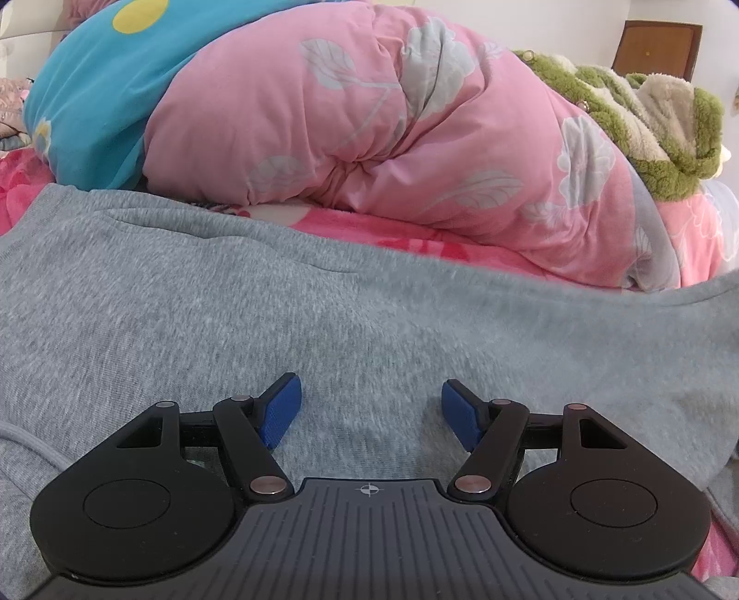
Which of the two, the pink flowered bed sheet at [379, 231] or pixel [222, 54], is further from the camera?
A: the pink flowered bed sheet at [379, 231]
B: pixel [222, 54]
A
Out of pixel [283, 404] and pixel [293, 557], which one is the farther away?
A: pixel [283, 404]
B: pixel [293, 557]
A
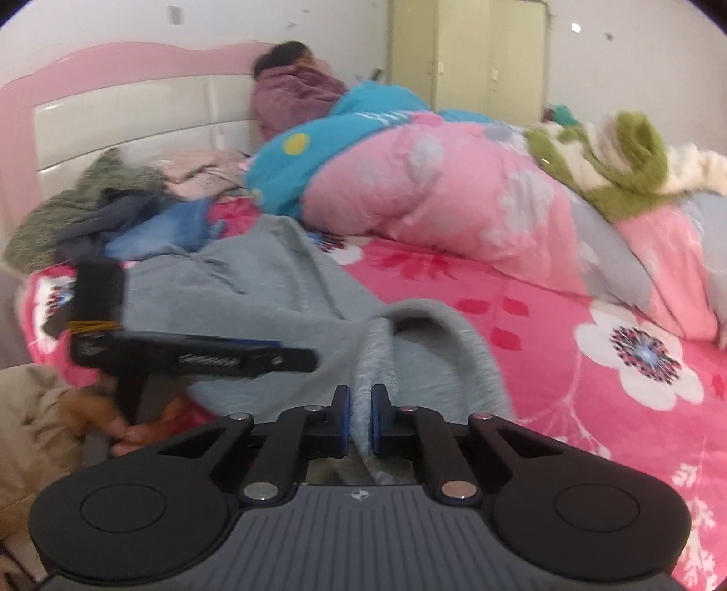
Which of the two, the blue quilt at [318, 150] or the pink flowered sheet at [568, 364], is further from the camera?
A: the pink flowered sheet
B: the blue quilt
B
Out of the person at [291, 87] and the pink quilt at [445, 182], which one is the farther away?
A: the pink quilt
B: the person
B
